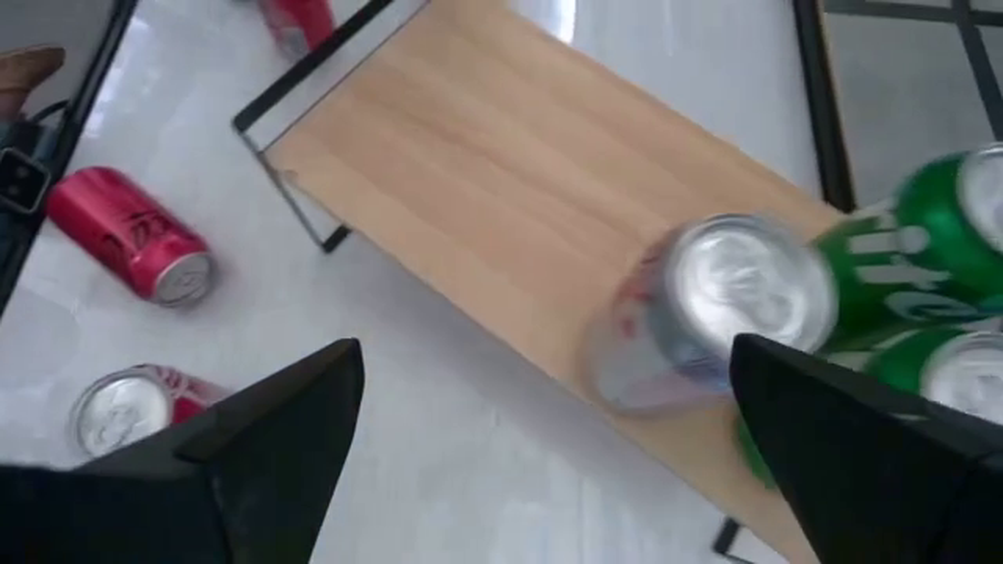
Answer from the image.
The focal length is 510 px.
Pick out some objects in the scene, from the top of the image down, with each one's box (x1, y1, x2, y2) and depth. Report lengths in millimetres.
- green soda can: [813, 144, 1003, 351], 197 mm
- red soda can: [47, 168, 213, 307], 382 mm
- silver soda can: [586, 215, 837, 414], 176 mm
- green soda can: [735, 327, 1003, 489], 159 mm
- red soda can: [69, 365, 229, 457], 284 mm

